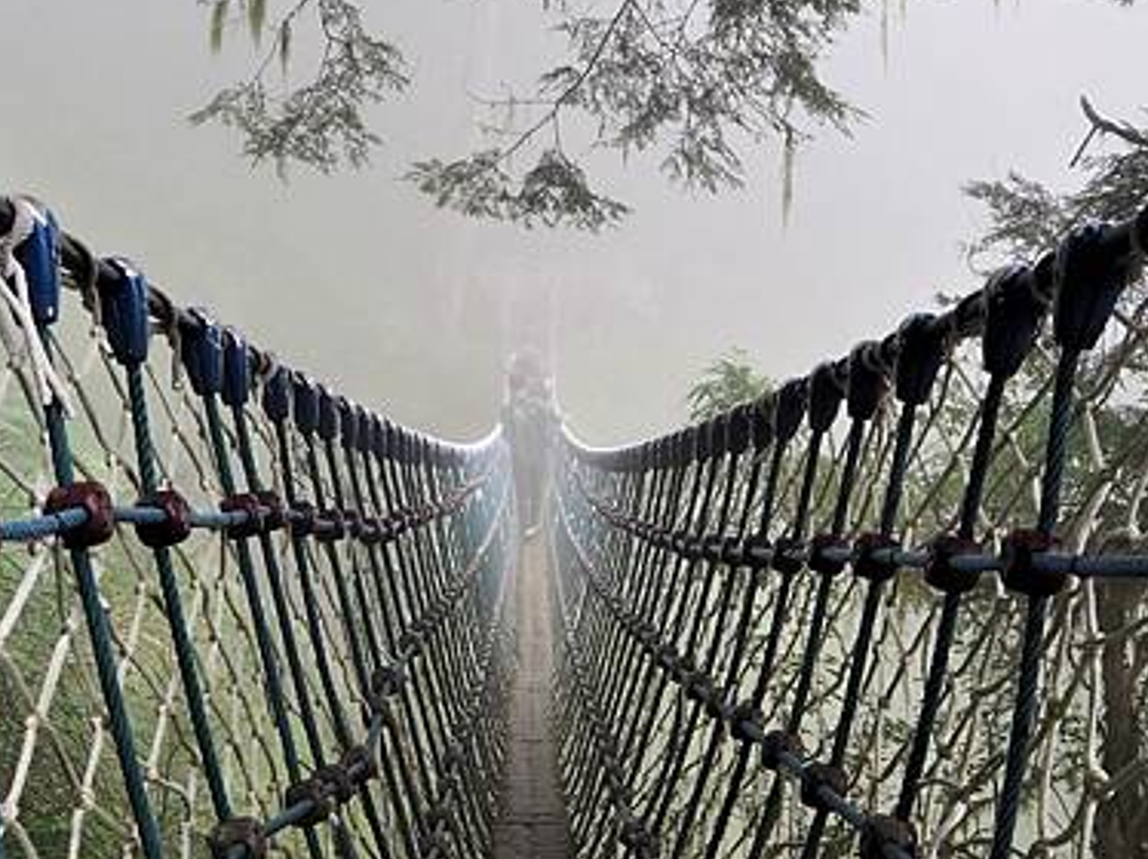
Estimate the camera's range to the white rope knot at (19, 302). Give it in cm. Roughly is fine.
Around 149cm
